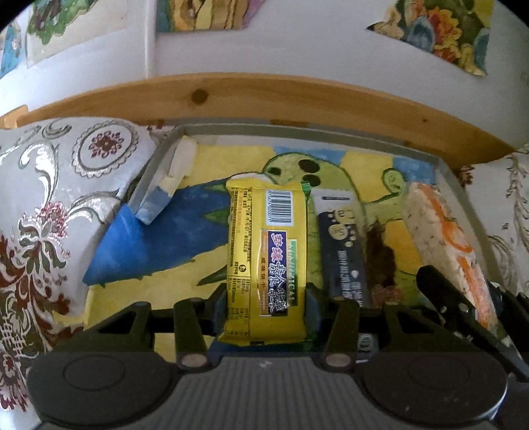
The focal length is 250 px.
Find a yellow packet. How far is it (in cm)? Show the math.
Pixel: (267, 240)
Edges: (262, 343), (269, 183)
Size in pixels = sqrt((269 - 262)^2 + (343 - 183)^2) = 160 px
Physical size: about 9.7 cm
Depth = focal length * physical size / size in pixels = 250 * 9.7 / 160 = 15.2 cm
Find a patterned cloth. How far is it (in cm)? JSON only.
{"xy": [66, 172], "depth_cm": 16.5}
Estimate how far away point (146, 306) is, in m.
0.088
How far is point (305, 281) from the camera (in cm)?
14.0
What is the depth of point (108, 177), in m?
0.186
